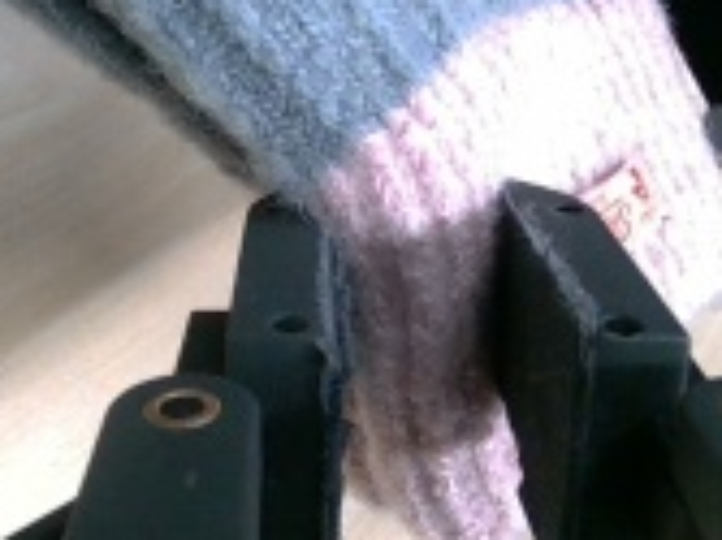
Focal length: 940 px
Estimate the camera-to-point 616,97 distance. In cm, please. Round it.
14 cm
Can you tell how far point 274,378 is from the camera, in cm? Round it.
8 cm
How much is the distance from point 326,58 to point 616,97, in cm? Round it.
7 cm
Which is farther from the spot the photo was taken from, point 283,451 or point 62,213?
point 62,213
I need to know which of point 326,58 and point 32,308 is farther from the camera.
point 32,308
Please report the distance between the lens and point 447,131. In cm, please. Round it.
9 cm
